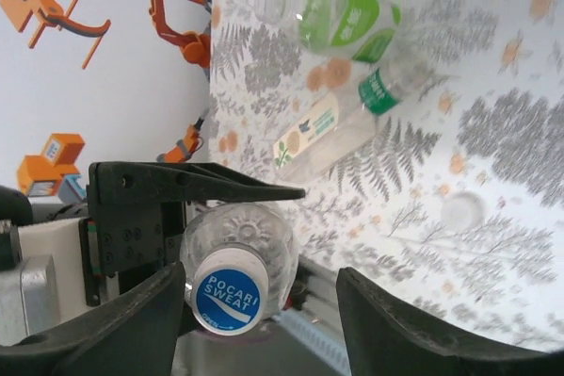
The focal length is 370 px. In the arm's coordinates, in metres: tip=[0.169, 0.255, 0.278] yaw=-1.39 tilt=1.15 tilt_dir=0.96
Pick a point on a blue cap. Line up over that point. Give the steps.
Blue cap: pixel (230, 291)
Spot straight below the gripper: (260, 272)
Error right in the image ≈ 0.006 m, ignoring height (the point only appears left of the landing spot because of the viewpoint)
Error up in the image ≈ -0.003 m
Image right, in the arm's axes = (cos(yaw), sin(yaw)) = (cos(-1.39), sin(-1.39)) = (0.180, -0.984)
Image up, in the arm's axes = (-sin(yaw), cos(yaw)) = (0.984, 0.180)
Move = error right · image right + error up · image up = 0.006 · (0.180, -0.984) + (-0.003) · (0.984, 0.180) = (-0.002, -0.006) m
Target = tip + move = (0.169, 0.255) + (-0.002, -0.006) = (0.167, 0.249) m
Distance to move = √((-0.002)² + (-0.006)²) = 0.006 m
Already lined up (within 0.02 m)? 0.006 < 0.02, so yes
